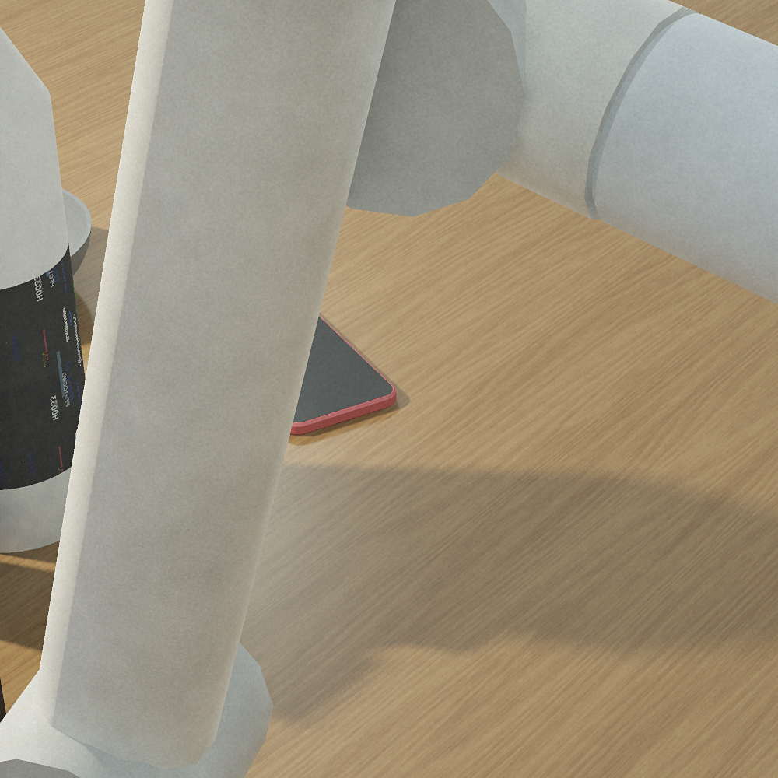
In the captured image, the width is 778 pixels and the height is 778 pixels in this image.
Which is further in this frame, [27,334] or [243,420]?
[27,334]

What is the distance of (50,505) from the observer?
3.288 feet

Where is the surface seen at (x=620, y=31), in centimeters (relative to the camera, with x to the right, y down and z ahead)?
(5.9, -9.1, 49.5)

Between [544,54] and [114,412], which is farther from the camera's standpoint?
[114,412]

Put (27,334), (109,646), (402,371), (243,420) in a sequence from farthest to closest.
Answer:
(402,371) > (27,334) > (109,646) > (243,420)

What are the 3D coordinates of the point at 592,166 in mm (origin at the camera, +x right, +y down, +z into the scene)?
(53, -58, 502)

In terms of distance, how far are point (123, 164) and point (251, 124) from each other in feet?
0.156

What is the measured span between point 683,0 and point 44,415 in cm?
85.0

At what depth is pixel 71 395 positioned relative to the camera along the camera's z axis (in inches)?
38.83

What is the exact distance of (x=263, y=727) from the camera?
676 mm

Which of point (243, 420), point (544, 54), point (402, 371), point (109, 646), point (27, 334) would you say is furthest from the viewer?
point (402, 371)

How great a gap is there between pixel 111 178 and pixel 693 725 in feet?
2.163

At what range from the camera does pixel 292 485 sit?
1053 millimetres

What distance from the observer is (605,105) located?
1.610ft

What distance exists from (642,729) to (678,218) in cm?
44.6

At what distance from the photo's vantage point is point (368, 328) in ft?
3.907

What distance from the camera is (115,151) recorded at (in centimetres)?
140.7

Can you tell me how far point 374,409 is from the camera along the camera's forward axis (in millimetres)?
1110

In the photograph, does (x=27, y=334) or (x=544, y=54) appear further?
(x=27, y=334)

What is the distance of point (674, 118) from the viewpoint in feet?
1.589

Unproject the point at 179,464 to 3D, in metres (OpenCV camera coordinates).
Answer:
(-0.058, 0.021, 0.537)

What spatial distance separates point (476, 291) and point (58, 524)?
340 mm
